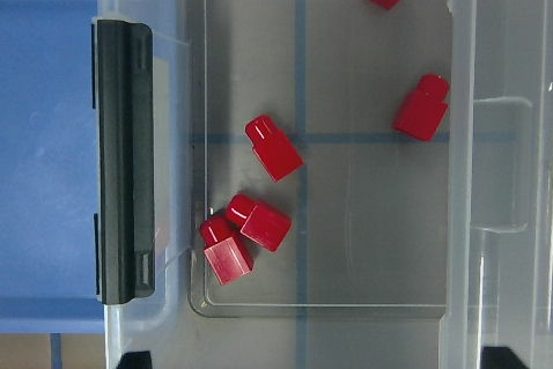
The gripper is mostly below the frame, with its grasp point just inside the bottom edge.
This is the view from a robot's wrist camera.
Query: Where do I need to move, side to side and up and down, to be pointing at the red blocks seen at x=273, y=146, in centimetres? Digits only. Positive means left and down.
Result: 1.3, -4.1
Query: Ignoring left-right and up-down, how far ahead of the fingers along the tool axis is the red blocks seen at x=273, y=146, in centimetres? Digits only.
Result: 31.2
